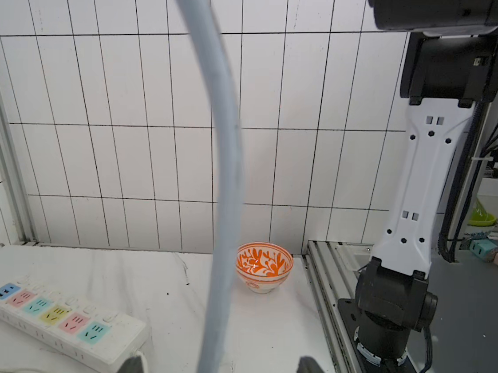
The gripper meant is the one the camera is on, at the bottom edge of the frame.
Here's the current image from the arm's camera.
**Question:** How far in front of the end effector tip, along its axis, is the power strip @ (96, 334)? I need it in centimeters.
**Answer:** 24.2 cm or so.

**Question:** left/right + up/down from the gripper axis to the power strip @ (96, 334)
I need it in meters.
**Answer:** Move 0.169 m left and 0.267 m down.

